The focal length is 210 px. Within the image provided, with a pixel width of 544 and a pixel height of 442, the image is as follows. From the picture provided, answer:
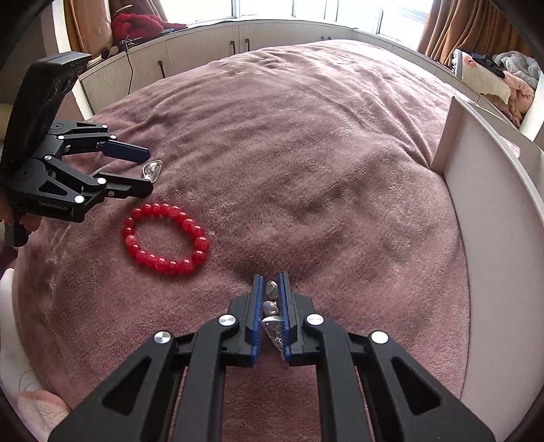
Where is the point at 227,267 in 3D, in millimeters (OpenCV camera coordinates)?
(-27, 26, 126)

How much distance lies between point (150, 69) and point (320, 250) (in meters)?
0.89

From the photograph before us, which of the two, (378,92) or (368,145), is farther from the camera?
(378,92)

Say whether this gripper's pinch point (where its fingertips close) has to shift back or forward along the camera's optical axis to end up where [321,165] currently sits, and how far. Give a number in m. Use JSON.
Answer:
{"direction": "forward", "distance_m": 0.035}

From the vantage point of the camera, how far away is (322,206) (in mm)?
145

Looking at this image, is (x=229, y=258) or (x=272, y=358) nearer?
(x=272, y=358)

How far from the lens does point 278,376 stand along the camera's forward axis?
0.300 ft

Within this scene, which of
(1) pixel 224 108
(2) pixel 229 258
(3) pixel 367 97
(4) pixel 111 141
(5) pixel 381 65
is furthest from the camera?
(5) pixel 381 65

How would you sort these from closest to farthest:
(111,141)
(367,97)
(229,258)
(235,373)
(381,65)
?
(235,373)
(229,258)
(111,141)
(367,97)
(381,65)

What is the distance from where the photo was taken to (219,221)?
0.14m

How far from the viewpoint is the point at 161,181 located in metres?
0.16

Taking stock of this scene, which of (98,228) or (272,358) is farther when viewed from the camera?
(98,228)

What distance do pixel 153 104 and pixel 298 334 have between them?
32.7 centimetres

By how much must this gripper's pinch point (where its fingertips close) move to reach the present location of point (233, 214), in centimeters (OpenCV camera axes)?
(-2.7, -4.5, 1.5)

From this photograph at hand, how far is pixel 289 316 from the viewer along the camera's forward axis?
0.08m

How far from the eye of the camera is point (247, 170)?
6.38 inches

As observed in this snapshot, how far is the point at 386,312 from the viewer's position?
107 mm

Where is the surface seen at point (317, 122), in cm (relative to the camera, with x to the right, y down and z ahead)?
(4.8, -10.7, 19.4)

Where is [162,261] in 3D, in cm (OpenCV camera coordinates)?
(-7.2, 2.3, 12.4)

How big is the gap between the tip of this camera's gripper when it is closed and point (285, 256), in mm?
19

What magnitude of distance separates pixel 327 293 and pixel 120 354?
0.14 meters

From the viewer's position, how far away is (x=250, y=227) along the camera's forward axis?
0.14m

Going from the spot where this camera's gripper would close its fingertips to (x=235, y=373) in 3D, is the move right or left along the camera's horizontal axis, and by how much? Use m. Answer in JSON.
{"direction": "left", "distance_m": 0.021}

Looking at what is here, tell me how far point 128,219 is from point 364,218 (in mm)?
183

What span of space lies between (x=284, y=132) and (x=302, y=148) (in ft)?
0.09

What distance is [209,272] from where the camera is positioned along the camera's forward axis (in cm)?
12.4

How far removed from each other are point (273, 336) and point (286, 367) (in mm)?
20
